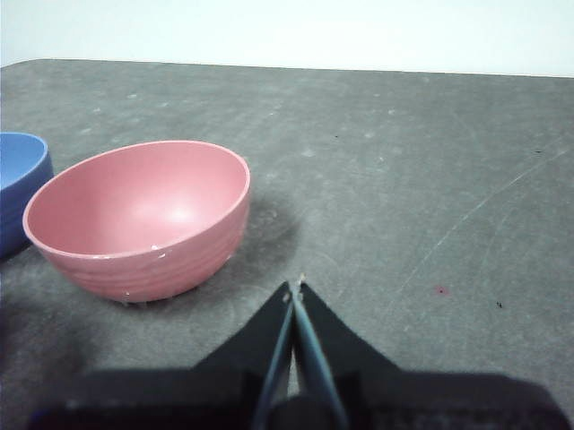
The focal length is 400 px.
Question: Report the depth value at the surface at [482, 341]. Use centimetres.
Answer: Roughly 25.3 cm from the viewpoint.

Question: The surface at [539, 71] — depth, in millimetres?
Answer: Maybe 663 mm.

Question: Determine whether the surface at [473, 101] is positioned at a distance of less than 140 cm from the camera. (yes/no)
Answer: yes

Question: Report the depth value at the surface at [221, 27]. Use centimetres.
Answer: Its depth is about 77.9 cm.

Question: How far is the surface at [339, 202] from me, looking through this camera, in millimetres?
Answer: Its depth is about 385 mm.

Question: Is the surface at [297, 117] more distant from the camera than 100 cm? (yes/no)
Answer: no

